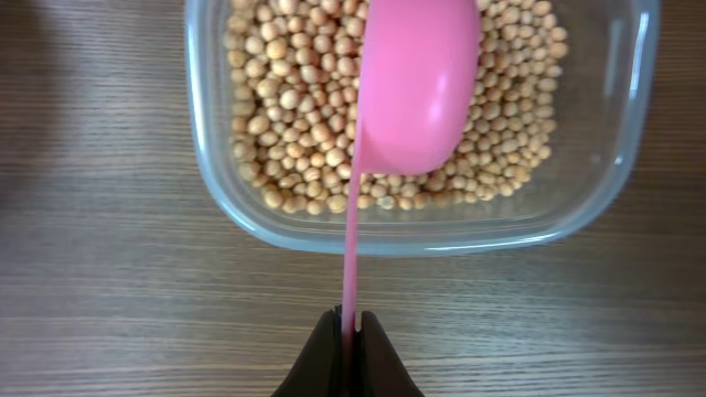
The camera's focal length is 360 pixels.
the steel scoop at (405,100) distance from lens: No steel scoop in view.
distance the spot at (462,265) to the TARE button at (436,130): Can't see any TARE button.
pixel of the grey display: Not visible.
